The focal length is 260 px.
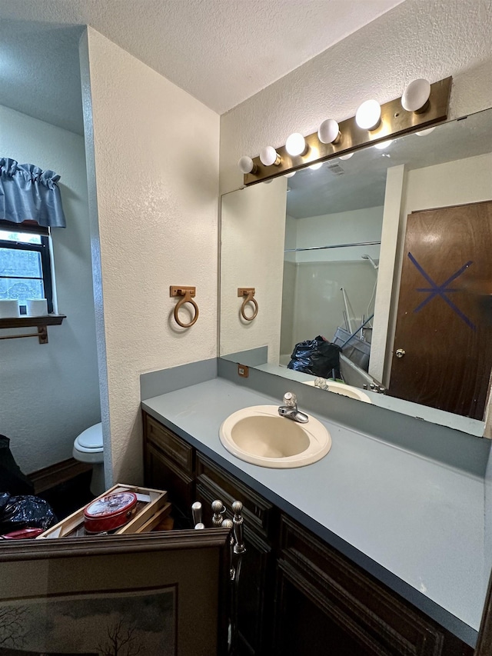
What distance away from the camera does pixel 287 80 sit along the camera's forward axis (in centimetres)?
121

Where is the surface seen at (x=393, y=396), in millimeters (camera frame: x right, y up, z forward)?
(594, -274, 1054)

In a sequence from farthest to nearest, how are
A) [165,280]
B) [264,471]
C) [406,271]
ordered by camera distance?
1. [165,280]
2. [406,271]
3. [264,471]

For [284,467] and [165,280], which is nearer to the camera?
[284,467]

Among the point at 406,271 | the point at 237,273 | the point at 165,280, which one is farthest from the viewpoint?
the point at 237,273

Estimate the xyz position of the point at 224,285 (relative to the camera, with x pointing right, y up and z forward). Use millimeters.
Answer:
(-136, 263, 1635)

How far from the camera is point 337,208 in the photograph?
1.19 meters

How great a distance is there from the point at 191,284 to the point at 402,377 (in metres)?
1.13

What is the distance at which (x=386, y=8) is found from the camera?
91cm

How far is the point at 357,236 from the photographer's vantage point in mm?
1138

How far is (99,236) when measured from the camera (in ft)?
3.64

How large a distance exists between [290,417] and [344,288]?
0.63m

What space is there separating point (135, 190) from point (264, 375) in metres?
1.11

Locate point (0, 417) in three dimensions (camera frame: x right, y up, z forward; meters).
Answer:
(-1.56, -0.57, 1.67)

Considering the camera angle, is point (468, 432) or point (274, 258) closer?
point (468, 432)

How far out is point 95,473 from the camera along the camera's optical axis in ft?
5.74

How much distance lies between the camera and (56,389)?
1904 millimetres

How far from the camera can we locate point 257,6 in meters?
0.93

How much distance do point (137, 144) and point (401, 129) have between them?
108 centimetres

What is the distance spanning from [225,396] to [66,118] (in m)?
2.01

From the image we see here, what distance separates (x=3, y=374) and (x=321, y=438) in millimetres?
1947

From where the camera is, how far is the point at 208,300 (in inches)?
63.2

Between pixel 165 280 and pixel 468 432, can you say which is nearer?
pixel 468 432
